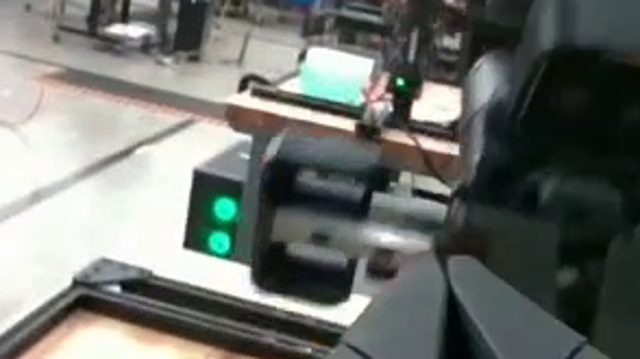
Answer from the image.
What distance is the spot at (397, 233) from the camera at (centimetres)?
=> 21.7 centimetres
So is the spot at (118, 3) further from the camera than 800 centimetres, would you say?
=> no
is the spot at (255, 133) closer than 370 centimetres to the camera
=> yes
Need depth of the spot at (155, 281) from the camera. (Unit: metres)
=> 0.772 metres
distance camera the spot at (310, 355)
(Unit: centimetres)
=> 69.1 centimetres
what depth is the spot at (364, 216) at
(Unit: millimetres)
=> 219 millimetres
